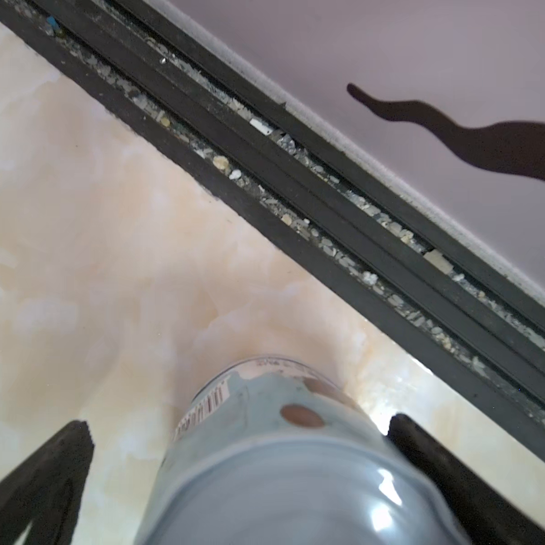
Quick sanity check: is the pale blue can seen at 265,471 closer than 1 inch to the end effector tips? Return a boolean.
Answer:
False
